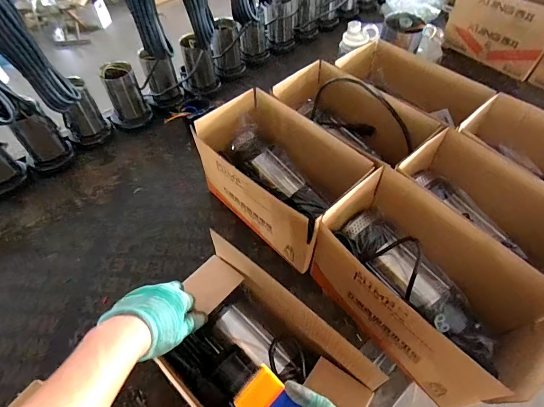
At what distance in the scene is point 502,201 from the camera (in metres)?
0.667

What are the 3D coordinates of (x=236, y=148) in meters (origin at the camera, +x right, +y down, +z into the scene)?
(-0.083, -0.127, 0.786)

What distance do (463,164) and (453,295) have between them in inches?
10.62

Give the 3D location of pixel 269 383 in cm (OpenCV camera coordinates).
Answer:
(-0.3, 21.4, 40.5)

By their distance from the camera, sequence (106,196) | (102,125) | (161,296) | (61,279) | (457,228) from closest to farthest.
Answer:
(161,296) → (457,228) → (61,279) → (106,196) → (102,125)

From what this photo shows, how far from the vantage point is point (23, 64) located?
555 millimetres

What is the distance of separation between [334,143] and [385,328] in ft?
1.152

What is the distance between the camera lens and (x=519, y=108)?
77.4cm

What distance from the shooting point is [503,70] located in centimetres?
112.5

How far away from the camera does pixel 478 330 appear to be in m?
0.601

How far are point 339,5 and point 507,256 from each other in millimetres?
1122

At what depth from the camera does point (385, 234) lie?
0.635m

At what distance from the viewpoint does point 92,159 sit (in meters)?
0.927

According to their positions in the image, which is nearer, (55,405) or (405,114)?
(55,405)

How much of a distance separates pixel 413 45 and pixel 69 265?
1052mm

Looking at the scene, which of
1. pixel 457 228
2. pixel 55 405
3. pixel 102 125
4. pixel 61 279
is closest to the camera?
pixel 55 405

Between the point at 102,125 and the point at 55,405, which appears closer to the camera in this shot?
the point at 55,405

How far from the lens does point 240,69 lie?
1.151m

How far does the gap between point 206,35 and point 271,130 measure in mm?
248

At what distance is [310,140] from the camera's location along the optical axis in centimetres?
71.5

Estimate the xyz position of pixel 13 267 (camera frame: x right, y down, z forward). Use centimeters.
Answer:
(-57.8, 14.3, 75.8)

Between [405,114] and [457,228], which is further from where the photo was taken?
[405,114]

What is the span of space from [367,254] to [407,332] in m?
0.158
